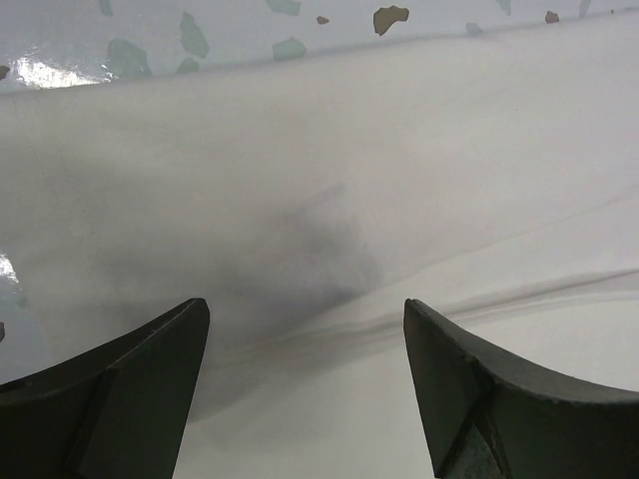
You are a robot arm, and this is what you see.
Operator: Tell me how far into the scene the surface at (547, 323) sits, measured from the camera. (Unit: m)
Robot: 0.234m
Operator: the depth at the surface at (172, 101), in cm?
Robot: 14.2cm
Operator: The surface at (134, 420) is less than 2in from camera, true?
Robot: no
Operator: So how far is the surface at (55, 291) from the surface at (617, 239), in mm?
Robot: 305mm
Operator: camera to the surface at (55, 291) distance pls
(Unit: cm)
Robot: 13.8cm
